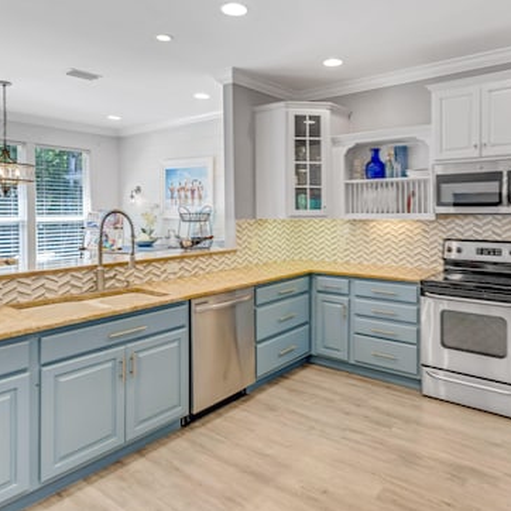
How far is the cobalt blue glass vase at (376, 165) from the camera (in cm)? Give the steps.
Edges: (375, 147), (375, 179)
Physical size ≈ 29.2 cm
Apparent size = 179 - 147 = 32 px
Focal length ≈ 450 px
Distance from the camera = focal length · physical size / apparent size = 450 · 29.2 / 32 = 410.6 cm
